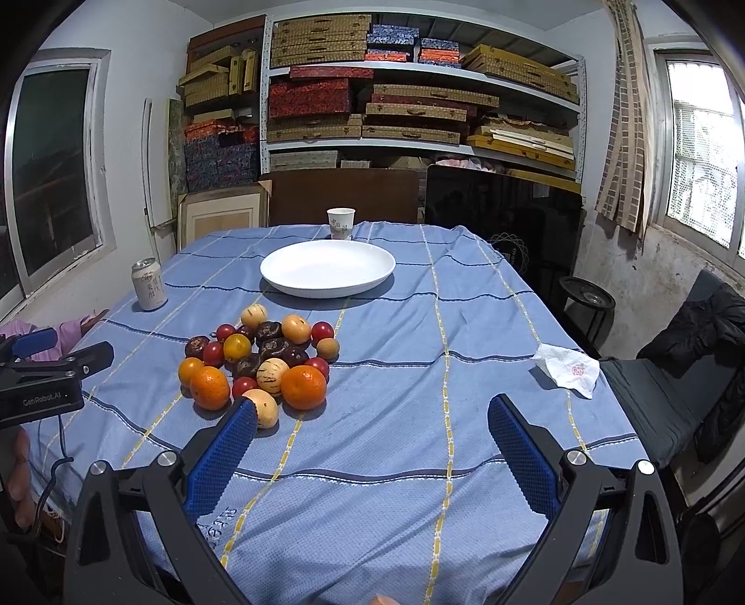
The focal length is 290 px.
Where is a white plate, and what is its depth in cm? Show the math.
Location: (324, 267)
Endpoints: (261, 271), (395, 266)
Size in pixels = √((395 − 261)² + (271 − 266)²) = 134 px
True size ≈ 25.0 cm
Distance from the camera = focal length × true size / size in pixels = 290 × 25.0 / 134 = 54.1 cm
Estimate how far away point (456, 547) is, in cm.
15.1
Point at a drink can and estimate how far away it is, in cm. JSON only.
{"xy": [145, 272], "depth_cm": 39.5}
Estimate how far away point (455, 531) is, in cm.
16.3
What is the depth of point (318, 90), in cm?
108.9
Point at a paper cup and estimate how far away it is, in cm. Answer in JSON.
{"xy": [340, 217], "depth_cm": 69.4}
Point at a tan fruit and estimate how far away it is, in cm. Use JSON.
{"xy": [267, 408], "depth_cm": 24.2}
